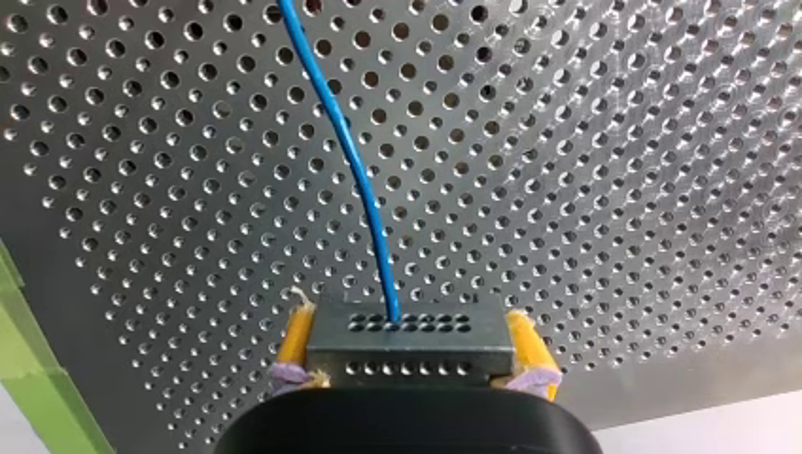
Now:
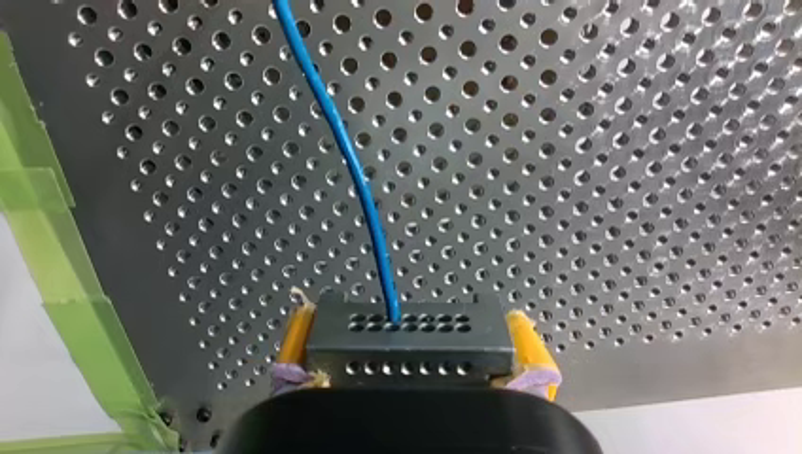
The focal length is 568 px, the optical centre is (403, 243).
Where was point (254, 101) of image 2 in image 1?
[184, 174]
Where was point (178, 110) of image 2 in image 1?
[113, 189]
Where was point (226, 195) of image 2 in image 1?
[167, 263]
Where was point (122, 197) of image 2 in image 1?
[67, 273]
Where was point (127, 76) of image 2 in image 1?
[62, 162]
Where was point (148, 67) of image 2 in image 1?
[80, 152]
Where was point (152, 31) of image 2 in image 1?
[81, 119]
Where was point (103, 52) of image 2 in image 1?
[37, 141]
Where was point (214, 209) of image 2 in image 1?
[158, 276]
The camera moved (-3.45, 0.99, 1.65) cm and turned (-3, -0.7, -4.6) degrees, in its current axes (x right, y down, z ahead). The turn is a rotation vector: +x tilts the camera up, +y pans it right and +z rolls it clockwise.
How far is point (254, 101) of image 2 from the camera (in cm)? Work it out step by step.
Same point in image 1: (184, 174)
Lens distortion: small
Corrected for the turn = (184, 174) rotated by (3, 0.7, 4.6) degrees = (198, 127)
Parallax in x = 198 − 254 = -56 px
Pixels from centre = 198 − 403 = -205 px
Depth = (focal length × move right − pixels from centre × move ahead) / parallax = (568 × (-3.45) − (-205) × 1.65) / (-56) = (-1959.6 − (-338.25)) / (-56) = -1621.35 / (-56) = 29.0 cm
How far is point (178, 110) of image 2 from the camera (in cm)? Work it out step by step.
Same point in image 1: (113, 189)
Lens distortion: small
Corrected for the turn = (113, 189) rotated by (3, 0.7, 4.6) degrees = (126, 136)
Parallax in x = 126 − 178 = -52 px
Pixels from centre = 126 − 403 = -277 px
Depth = (focal length × move right − pixels from centre × move ahead) / parallax = (568 × (-3.45) − (-277) × 1.65) / (-52) = (-1959.6 − (-457.05)) / (-52) = -1502.55 / (-52) = 28.9 cm
